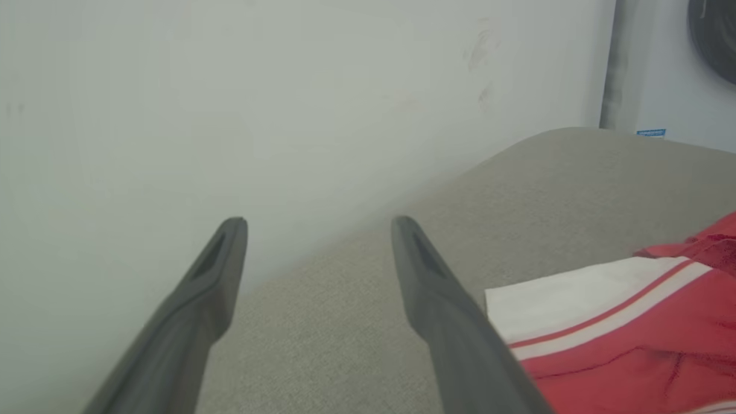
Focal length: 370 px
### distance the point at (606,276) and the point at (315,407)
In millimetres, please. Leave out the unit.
238

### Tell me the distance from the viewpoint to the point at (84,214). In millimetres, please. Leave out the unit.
419

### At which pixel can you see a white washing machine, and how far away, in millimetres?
(661,80), 1039 mm

